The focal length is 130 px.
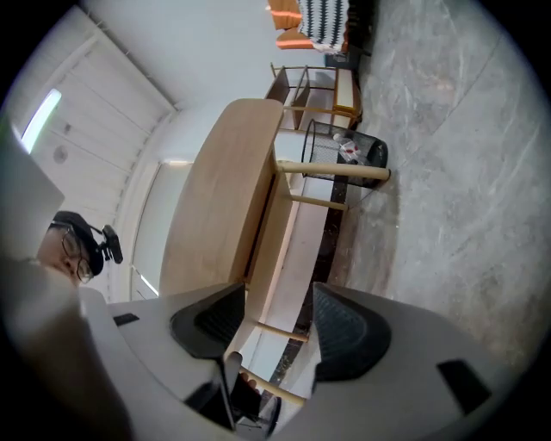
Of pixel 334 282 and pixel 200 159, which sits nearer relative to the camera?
pixel 200 159

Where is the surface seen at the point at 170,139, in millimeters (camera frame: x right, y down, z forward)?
(-1564, -1161, 1373)

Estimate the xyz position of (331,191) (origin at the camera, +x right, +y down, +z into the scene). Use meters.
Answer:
(0.357, -0.181, 0.808)

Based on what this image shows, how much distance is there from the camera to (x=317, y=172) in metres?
0.379

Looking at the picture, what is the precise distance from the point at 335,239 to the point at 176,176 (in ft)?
6.429

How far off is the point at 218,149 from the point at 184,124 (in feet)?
7.021

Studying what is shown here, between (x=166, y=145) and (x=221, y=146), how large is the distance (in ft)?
6.980

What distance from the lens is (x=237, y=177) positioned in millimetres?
169

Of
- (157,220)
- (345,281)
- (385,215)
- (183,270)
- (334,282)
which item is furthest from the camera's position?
(157,220)

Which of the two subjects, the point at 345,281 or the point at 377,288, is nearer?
the point at 377,288

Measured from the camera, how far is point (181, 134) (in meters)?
1.323

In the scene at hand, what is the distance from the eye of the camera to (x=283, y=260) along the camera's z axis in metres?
0.783

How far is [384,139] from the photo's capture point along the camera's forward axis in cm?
33.4

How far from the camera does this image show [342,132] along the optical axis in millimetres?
370

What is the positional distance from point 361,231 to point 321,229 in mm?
334

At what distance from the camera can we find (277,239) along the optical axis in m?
0.564

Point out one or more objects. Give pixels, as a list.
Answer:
- wire basket [344, 151]

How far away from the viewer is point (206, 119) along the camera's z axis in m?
1.277
